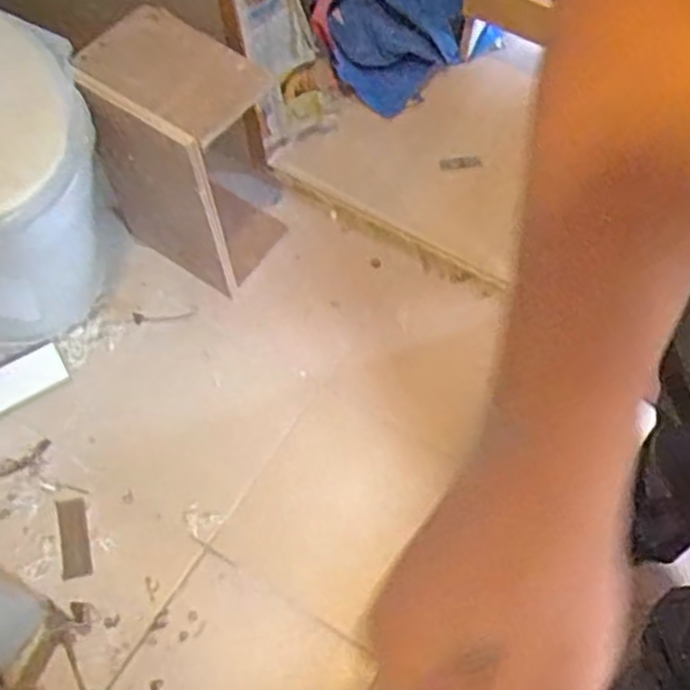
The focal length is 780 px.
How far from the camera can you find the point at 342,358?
4.212 ft

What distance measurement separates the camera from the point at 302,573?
3.787 ft

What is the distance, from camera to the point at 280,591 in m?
1.14

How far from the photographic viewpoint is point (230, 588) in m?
1.14

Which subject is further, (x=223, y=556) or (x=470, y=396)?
(x=470, y=396)

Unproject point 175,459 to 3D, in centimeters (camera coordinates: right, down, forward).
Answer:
(-26.3, 17.8, 123.3)

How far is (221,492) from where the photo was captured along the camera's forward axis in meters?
1.21

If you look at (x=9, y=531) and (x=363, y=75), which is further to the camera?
(x=363, y=75)

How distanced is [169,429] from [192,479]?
9.2cm

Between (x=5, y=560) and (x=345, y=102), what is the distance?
981mm

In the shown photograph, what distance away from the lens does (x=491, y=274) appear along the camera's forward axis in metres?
1.30

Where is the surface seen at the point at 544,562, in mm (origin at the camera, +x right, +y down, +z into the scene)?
(60, 65, 234)

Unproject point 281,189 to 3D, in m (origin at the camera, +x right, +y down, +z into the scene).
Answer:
(-0.118, -0.288, 1.445)

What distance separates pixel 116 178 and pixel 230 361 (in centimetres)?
33.6

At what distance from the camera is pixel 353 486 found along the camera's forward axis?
1219 millimetres

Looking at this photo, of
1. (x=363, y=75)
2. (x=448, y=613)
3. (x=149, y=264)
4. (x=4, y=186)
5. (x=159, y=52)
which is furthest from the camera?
(x=363, y=75)

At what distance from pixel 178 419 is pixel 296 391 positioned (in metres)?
0.19

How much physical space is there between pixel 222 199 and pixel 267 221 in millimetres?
93

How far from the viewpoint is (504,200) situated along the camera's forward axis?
146.6 cm

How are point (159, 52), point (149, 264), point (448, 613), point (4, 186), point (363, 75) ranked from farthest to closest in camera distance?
point (363, 75)
point (149, 264)
point (159, 52)
point (4, 186)
point (448, 613)

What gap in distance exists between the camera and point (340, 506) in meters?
1.20

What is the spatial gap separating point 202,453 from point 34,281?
36.7 cm

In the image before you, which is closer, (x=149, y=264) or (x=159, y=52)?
(x=159, y=52)
